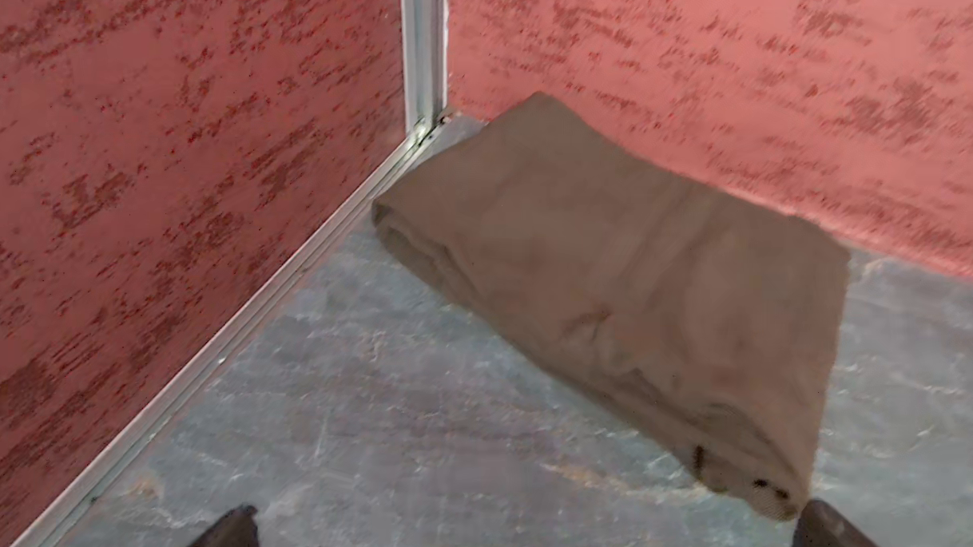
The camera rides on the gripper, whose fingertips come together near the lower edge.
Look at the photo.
The trousers at pixel (621, 284) lie ahead of the gripper tips, along the gripper axis, by 283 mm.
The trousers at pixel (621, 284) are positioned to the gripper's right.
